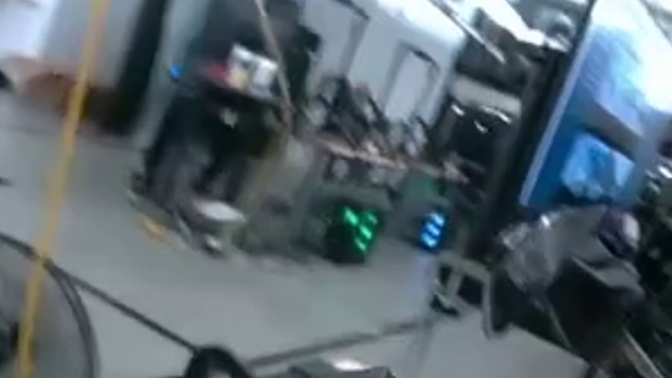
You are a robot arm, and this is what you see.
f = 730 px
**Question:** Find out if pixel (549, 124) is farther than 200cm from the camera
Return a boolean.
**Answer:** false

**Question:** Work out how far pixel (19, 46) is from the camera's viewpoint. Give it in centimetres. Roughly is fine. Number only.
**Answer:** 595

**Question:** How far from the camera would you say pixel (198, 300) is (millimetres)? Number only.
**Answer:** 3758

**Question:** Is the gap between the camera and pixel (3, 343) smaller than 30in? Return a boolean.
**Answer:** false

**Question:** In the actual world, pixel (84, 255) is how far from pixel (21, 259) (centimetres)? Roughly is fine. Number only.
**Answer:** 208

